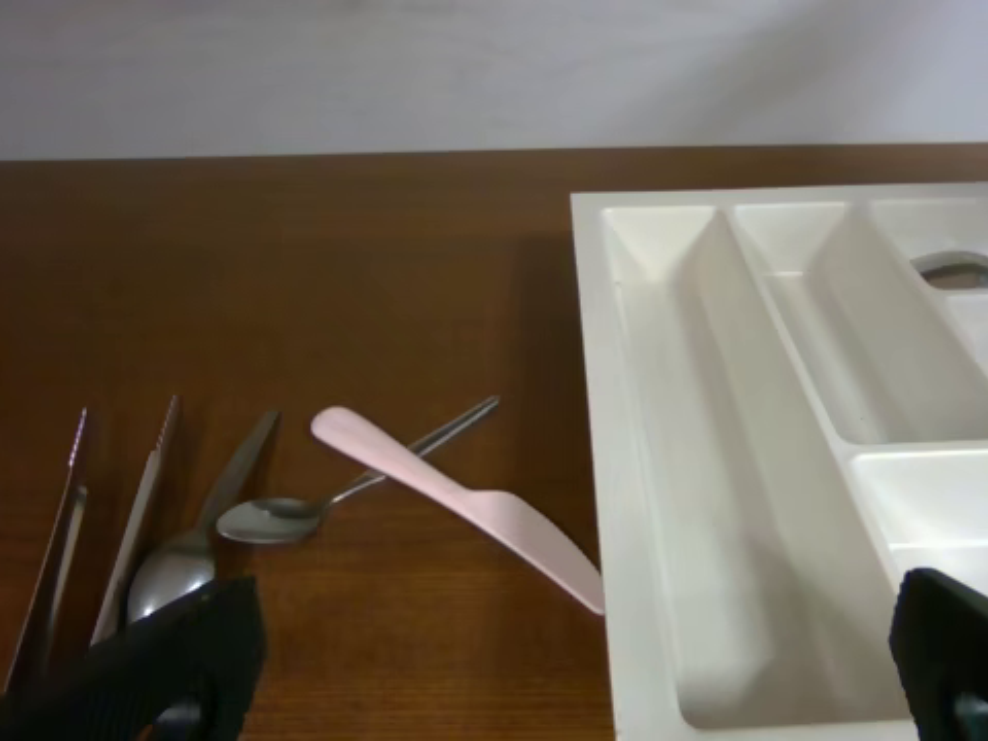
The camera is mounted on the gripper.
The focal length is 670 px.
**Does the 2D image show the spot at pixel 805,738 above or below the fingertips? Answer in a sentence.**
The spot at pixel 805,738 appears below the fingertips in the 2D image.

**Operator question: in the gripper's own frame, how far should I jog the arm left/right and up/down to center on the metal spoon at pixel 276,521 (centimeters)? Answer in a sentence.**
The sideways and vertical offset from the gripper's axis to the metal spoon at pixel 276,521 is 12.8cm to the left and 10.7cm down.

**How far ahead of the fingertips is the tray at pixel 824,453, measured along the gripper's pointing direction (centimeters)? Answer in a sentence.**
In the gripper's forward direction, the gap from the tips to the tray at pixel 824,453 measures 14.9cm.

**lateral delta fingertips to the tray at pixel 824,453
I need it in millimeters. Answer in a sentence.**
Seen from the wrist camera, the tray at pixel 824,453 is offset from the fingertips by 95mm to the right.

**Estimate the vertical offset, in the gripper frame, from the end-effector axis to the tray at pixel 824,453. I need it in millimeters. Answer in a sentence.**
The gripper's vertical error to the tray at pixel 824,453, expressed in its own frame, is 71mm down.

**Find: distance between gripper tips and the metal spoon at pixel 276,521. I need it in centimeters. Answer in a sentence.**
Measured at the fingertips, my distance to the metal spoon at pixel 276,521 is 22.6cm.

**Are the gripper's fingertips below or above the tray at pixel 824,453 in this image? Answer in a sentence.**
In the image, the gripper's fingertips are below the tray at pixel 824,453.

